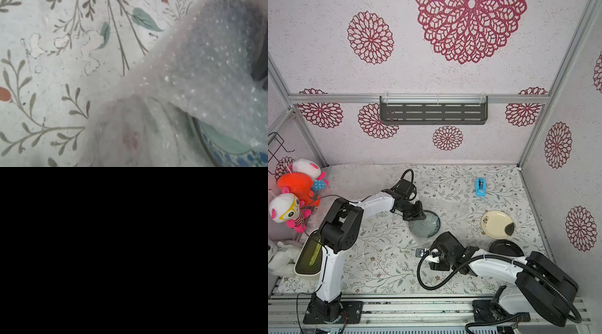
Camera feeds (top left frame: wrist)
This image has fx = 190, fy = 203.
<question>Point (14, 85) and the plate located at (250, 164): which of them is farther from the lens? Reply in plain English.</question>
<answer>I'd go with the plate located at (250, 164).</answer>
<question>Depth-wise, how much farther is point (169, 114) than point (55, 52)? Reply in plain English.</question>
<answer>My estimate is 1.9 inches.</answer>
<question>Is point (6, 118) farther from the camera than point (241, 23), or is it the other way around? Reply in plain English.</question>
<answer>Point (241, 23) is deeper.</answer>
